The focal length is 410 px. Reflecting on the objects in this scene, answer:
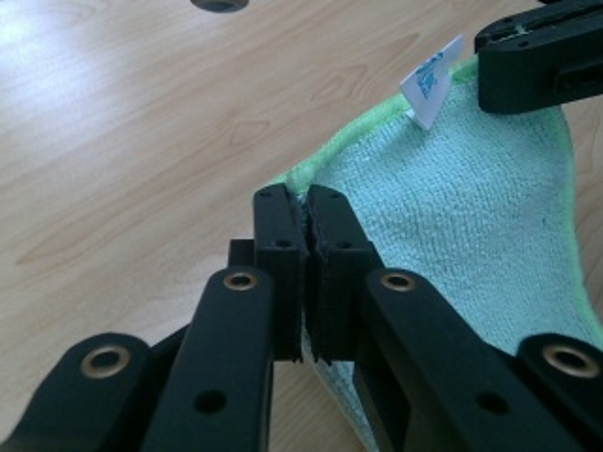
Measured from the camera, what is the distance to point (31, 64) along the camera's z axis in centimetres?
24.7

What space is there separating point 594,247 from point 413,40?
0.198m

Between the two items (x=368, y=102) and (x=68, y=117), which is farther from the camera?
(x=368, y=102)

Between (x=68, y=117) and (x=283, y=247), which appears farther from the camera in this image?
(x=68, y=117)

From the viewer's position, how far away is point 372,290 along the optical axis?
71 millimetres

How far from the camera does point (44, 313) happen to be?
0.165 meters

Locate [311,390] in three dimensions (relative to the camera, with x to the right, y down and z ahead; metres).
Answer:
(0.004, 0.068, 0.169)

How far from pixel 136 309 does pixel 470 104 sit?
0.496 feet

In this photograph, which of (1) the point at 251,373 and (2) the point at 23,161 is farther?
(2) the point at 23,161

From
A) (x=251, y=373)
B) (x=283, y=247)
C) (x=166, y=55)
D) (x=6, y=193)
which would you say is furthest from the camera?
(x=166, y=55)

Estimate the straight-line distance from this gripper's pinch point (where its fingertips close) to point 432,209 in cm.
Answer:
3.6

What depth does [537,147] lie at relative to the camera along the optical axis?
134 millimetres

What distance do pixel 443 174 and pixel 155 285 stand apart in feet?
0.430

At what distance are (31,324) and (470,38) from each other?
36.7cm

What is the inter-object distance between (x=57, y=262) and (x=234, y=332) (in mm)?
156

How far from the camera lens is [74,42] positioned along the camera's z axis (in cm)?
26.5

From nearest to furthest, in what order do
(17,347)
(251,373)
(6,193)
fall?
(251,373) < (17,347) < (6,193)

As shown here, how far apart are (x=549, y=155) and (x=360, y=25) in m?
0.242

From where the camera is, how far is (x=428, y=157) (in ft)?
0.387

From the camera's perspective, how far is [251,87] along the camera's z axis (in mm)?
267

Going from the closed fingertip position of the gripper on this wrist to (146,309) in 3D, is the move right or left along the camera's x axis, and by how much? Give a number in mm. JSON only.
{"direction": "left", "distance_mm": 70}

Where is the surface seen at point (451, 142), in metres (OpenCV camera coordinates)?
(0.043, -0.024, 0.122)

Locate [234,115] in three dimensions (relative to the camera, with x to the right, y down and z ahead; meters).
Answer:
(-0.042, -0.068, 0.251)

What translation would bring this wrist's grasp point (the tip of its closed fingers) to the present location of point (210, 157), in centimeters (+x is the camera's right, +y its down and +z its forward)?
(-5.3, -4.6, 11.6)

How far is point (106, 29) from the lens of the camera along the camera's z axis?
0.914 ft

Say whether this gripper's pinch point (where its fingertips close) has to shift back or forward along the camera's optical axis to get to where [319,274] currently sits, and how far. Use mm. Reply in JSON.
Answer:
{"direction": "back", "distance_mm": 30}

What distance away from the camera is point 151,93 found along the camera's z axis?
24.9cm
